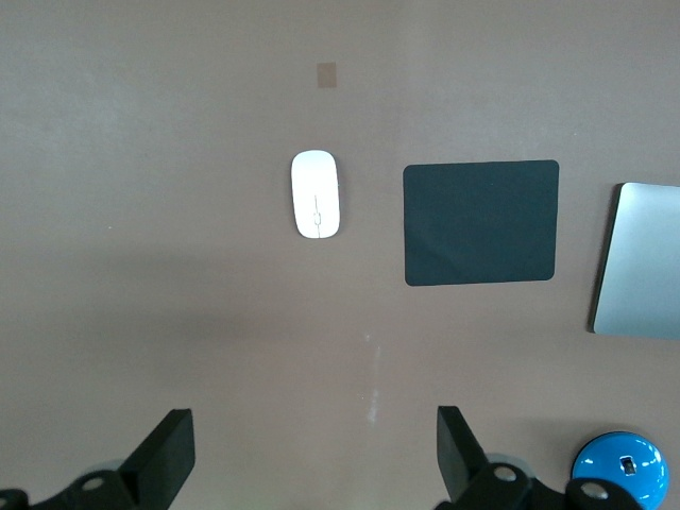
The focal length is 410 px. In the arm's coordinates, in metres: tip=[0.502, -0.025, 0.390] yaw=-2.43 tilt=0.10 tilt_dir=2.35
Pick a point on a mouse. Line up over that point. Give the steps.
Mouse: pixel (312, 169)
Where the gripper would land: (333, 249)
Gap right in the picture ~ -0.025 m
Gap up in the picture ~ 0.106 m
Picture right, in the arm's axes = (cos(yaw), sin(yaw)) = (cos(-2.43), sin(-2.43)) = (-0.757, -0.653)
Picture up, in the arm's axes = (-sin(yaw), cos(yaw)) = (0.653, -0.757)
Move = gap right * picture right + gap up * picture up = -0.025 * (-0.757, -0.653) + 0.106 * (0.653, -0.757) = (0.088, -0.064) m
Target = tip + move = (0.502, -0.025) + (0.088, -0.064) = (0.590, -0.089) m
Length of the move = sqrt(0.088**2 + (-0.064)**2) = 0.109 m
Lined up before moving (within 0.02 m)? 0.109 >= 0.02, so no
